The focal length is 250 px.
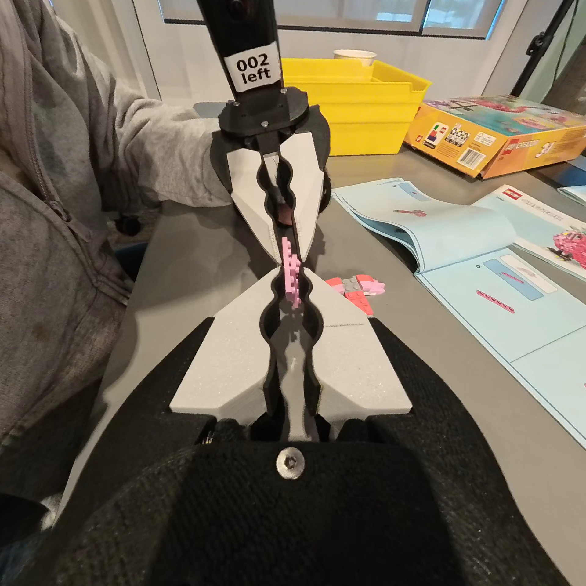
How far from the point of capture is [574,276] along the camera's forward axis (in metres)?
0.252

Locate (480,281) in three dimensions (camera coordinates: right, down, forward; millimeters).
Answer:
(183, -11, 239)

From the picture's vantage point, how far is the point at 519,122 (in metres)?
0.385

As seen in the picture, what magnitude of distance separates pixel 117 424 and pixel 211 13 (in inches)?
8.58

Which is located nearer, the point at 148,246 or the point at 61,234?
the point at 61,234

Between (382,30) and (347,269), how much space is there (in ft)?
10.539

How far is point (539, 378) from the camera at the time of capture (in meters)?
0.178

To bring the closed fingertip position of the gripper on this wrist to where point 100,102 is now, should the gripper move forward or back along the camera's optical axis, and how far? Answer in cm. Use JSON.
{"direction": "forward", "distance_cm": 10.9}

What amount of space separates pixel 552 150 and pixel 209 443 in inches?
24.79

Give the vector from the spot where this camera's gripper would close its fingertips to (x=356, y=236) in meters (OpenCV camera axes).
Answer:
(0.073, -0.052, 0.130)

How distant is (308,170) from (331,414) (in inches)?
5.95

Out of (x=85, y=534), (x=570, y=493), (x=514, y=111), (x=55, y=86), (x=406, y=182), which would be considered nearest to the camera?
(x=85, y=534)

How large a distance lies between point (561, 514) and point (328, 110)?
468 mm

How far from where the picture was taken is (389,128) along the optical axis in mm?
407

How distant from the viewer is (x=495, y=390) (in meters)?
0.172

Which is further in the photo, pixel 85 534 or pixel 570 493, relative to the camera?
pixel 570 493

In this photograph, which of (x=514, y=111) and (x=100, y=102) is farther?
(x=514, y=111)

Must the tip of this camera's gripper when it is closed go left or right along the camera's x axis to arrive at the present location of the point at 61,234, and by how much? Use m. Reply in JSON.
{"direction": "left", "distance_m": 0.148}

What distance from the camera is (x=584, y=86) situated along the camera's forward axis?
91.71 inches

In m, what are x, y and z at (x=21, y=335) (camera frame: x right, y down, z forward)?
(-0.137, 0.022, 0.123)

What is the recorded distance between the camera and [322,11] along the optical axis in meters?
2.100

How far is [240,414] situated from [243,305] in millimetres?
45

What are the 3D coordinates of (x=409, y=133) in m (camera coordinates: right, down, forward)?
(0.214, -0.294, 0.453)

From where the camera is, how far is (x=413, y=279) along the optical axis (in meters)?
0.240

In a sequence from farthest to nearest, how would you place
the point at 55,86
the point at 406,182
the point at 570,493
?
1. the point at 406,182
2. the point at 55,86
3. the point at 570,493

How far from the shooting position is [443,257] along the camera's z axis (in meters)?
0.241

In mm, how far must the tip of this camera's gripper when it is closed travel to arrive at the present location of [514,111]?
555
